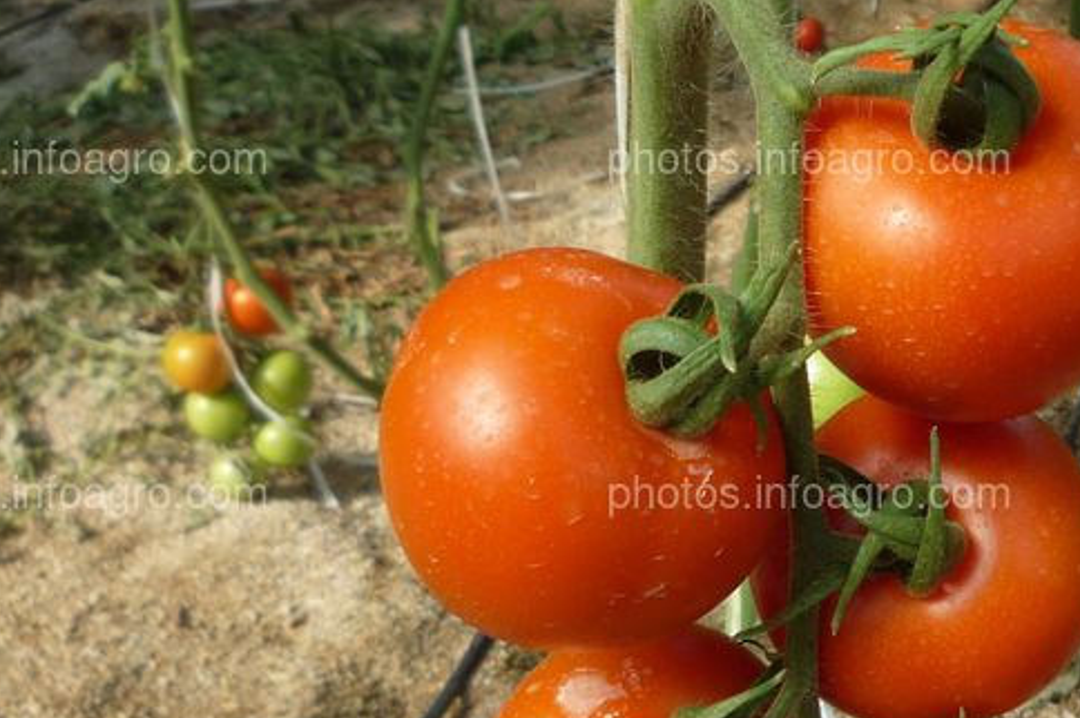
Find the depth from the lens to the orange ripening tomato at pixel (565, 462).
12.4 inches

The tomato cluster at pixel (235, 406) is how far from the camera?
49.4 inches

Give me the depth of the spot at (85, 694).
44.6 inches

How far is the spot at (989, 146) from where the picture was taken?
12.6 inches

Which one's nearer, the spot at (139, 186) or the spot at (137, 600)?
The spot at (137, 600)

